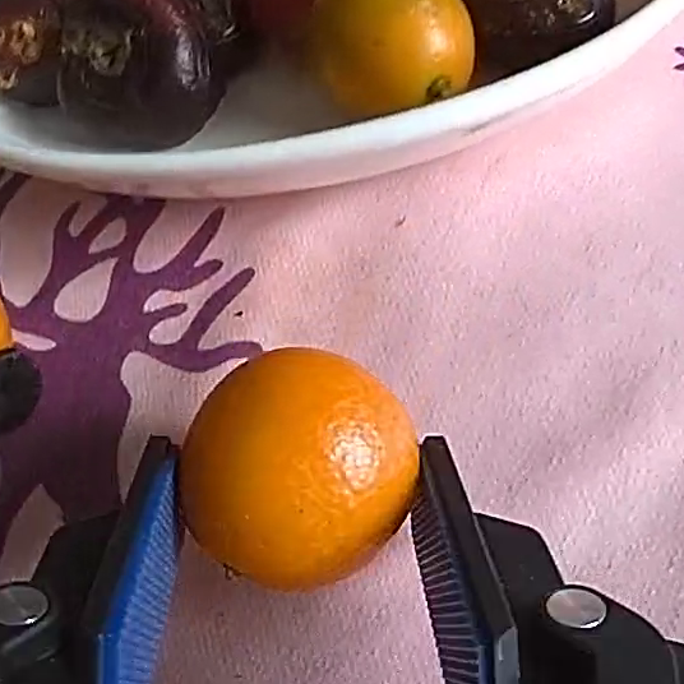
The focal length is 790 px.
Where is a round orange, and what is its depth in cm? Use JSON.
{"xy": [299, 467], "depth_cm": 10.4}
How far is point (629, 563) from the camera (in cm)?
11.6
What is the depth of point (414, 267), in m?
0.167
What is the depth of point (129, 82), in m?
0.182
